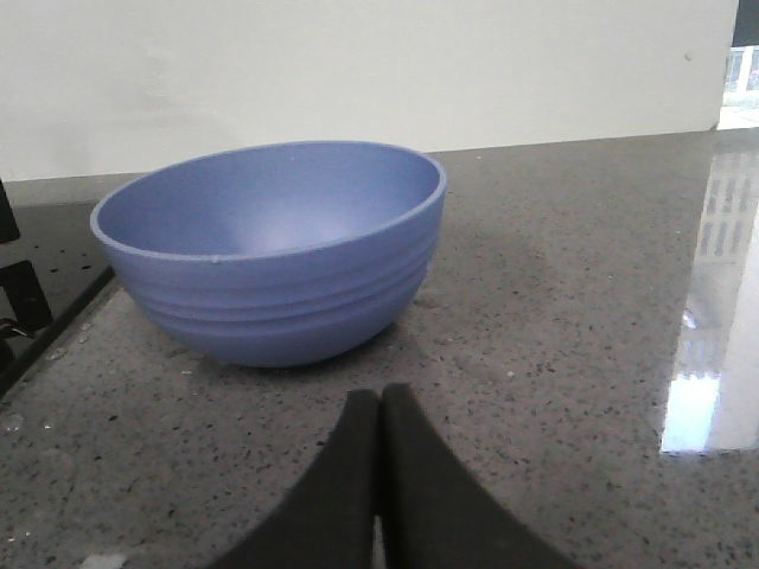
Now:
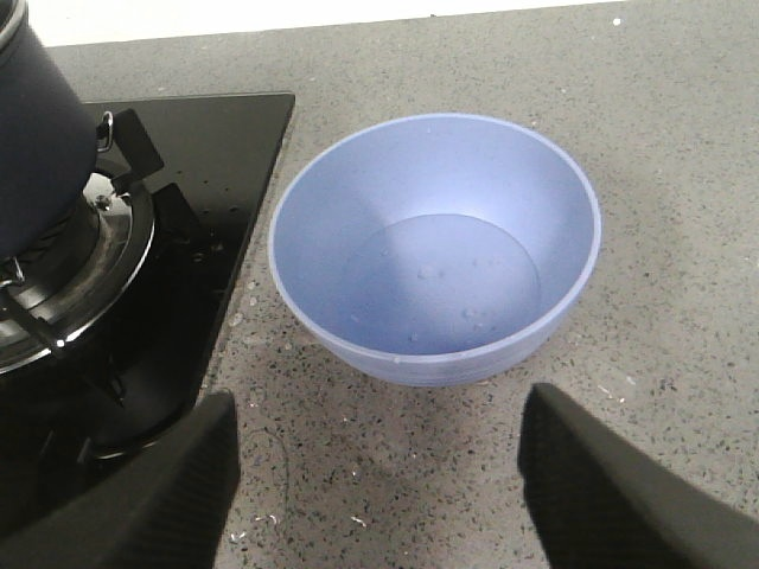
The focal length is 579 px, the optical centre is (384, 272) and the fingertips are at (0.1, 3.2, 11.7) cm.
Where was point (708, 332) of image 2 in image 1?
[581, 326]
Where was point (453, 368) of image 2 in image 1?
[282, 274]
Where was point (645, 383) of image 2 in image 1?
[521, 368]
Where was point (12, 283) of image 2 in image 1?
out of view
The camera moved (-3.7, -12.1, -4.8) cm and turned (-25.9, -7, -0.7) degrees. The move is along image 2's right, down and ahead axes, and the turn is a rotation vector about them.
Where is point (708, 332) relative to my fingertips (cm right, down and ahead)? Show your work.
Match in image 1: (581, 326)
Lens distortion: small
With the camera's turn undone = (581, 326) rotated by (25.9, 7, 0.7) degrees = (682, 53)
Parallax in y = 53 - 332 = -279 px
Pixels from centre = 53 - 272 = -219 px
Depth = (focal length * move down - pixels from centre * move ahead) / parallax = (579 * (-12.1) - (-219) * (-4.8)) / (-279) = (-7005.9 - 1051.2) / (-279) = -8057.1 / (-279) = 28.9 cm
Right of the camera ~ 16.0 cm
Down from the camera ~ 3.0 cm
From the fingertips = (right, down, depth) - fingertips = (16.0, 3.0, 28.9) - (0.1, 3.2, 11.7) = (15.9, -0.2, 17.2) cm
If I closed now, would that point be between the fingertips? no
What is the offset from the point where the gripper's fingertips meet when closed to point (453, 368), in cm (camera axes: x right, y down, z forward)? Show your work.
Match in image 1: (282, 274)
Lens distortion: small
With the camera's turn undone = (282, 274) rotated by (25.9, 7, 0.7) degrees = (350, -6)
Parallax in y = -6 - 368 = -374 px
Pixels from centre = -6 - 272 = -278 px
Depth = (focal length * move down - pixels from centre * move ahead) / parallax = (579 * (-12.1) - (-278) * (-4.8)) / (-374) = (-7005.9 - 1334.4) / (-374) = -8340.3 / (-374) = 22.3 cm
Right of the camera = (x - centre x) * depth / focal length = (453 - 384) * 22.3 / 579 = 2.7 cm
Down from the camera = (y - centre y) * depth / focal length = (368 - 272) * 22.3 / 579 = 3.7 cm
From the fingertips = (right, down, depth) - fingertips = (2.7, 3.7, 22.3) - (0.1, 3.2, 11.7) = (2.6, 0.5, 10.6) cm
If I closed now, would that point be between the fingertips? no
